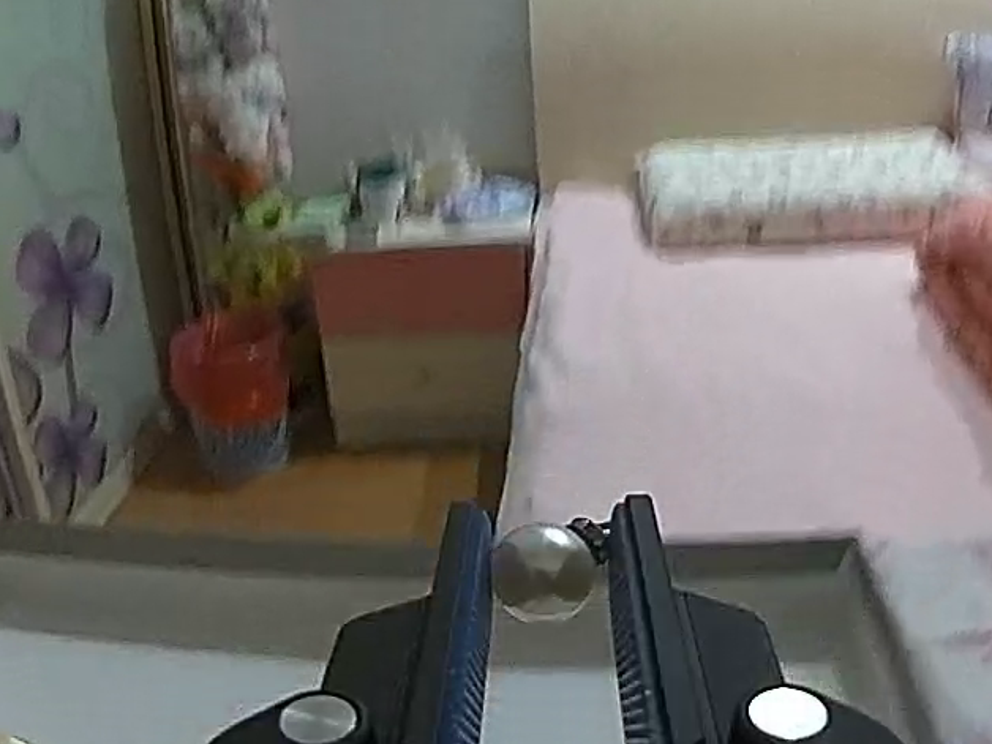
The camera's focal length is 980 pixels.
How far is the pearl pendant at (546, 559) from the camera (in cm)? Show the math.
True span ≈ 1.3 cm
Edge pixels: (545, 523), (549, 619)
Span in pixels = √((549 − 545)² + (619 − 523)²) = 96 px
Distance from the camera = focal length × true span ÷ span in pixels = 980 × 1.3 ÷ 96 = 13.3 cm
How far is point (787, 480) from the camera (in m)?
0.98
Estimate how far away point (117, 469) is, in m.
1.86
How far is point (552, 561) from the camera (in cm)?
12.4
